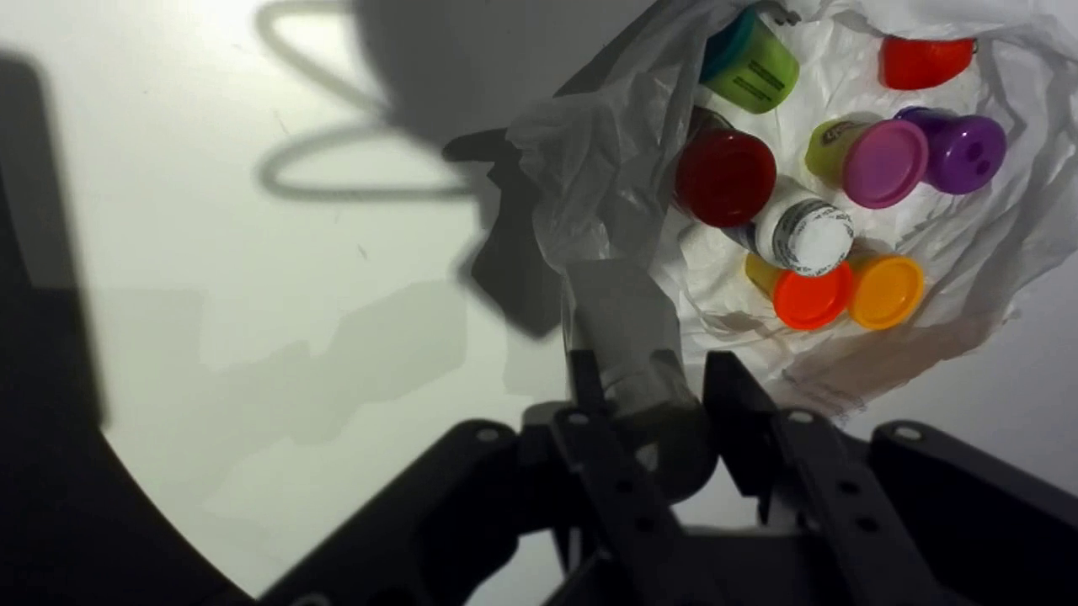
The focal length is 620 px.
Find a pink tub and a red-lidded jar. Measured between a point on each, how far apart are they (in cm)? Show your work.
Pink tub: pixel (885, 164), depth: about 36.0 cm
Red-lidded jar: pixel (726, 178), depth: about 28.0 cm
Difference in the image plane: about 11.9 cm
Depth difference = 36.0 - 28.0 = 8.0 cm
Straight-line distance = sqrt(difference in the image plane^2 + depth difference^2) = sqrt(11.9^2 + 8.0^2) = 14.3 cm
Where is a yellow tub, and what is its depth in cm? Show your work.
Location: (885, 292)
Edge pixels: (885, 256), (885, 329)
Apparent size = 329 - 256 = 73 px
True size: about 4.9 cm
Distance from the camera = focal length * true size / apparent size = 620 * 4.9 / 73 = 41.6 cm
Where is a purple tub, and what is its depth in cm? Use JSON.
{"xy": [968, 155], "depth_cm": 36.4}
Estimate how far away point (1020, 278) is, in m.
0.374
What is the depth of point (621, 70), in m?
0.353
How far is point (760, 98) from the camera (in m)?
0.347
